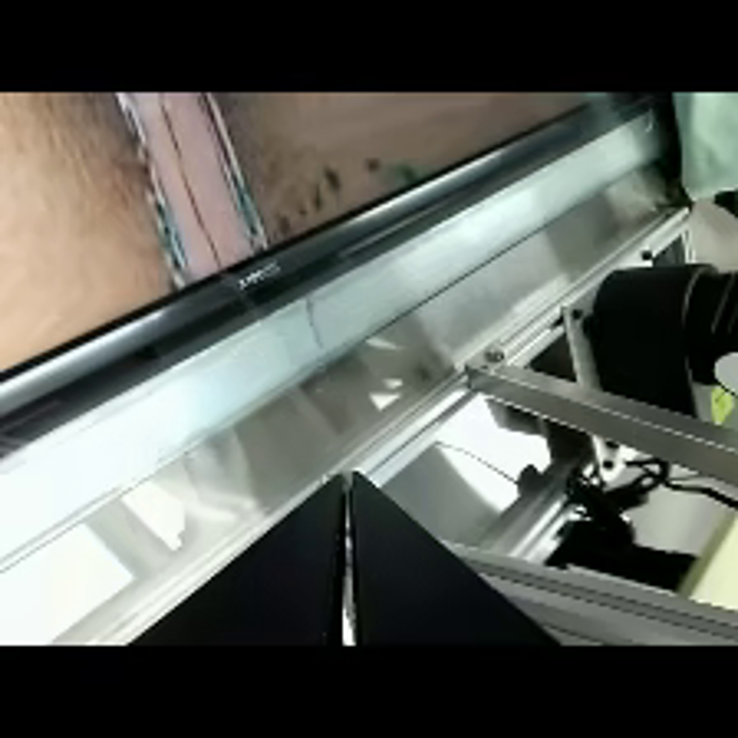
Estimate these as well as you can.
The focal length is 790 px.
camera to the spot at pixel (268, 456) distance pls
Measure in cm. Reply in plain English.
That's 41.5cm.
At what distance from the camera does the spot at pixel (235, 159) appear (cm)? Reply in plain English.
40.5cm, roughly.
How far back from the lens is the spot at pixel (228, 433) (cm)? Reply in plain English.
39.5cm, roughly.
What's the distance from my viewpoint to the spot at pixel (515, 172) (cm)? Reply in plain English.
Close to 57.5cm.
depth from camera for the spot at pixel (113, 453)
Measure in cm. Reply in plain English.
Its depth is about 35.1cm.
